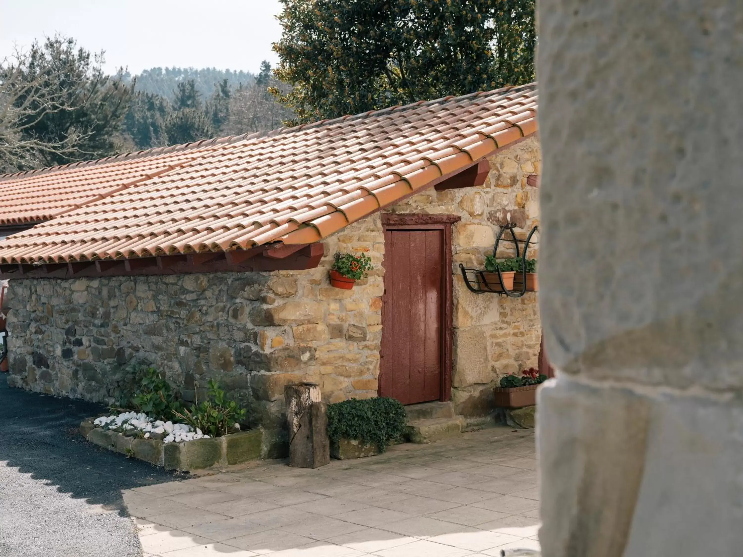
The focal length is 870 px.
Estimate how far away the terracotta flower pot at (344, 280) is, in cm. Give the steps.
Edges: (329, 275), (353, 286)
Real size: about 23.4 cm
Size in the image = sqrt((353 - 329)^2 + (286 - 275)^2) = 26 px
Distance from the camera = focal length * real size / size in the image = 870 * 23.4 / 26 = 783.0 cm
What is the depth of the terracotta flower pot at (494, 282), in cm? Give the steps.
Edges: (482, 281), (513, 281)
Real size: about 32.0 cm
Size in the image = 513 - 482 = 31 px
Distance from the camera = focal length * real size / size in the image = 870 * 32.0 / 31 = 898.1 cm
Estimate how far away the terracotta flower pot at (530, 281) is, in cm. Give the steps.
Edges: (513, 281), (538, 281)
Real size: about 25.4 cm
Size in the image = 538 - 513 = 25 px
Distance from the camera = focal length * real size / size in the image = 870 * 25.4 / 25 = 883.9 cm
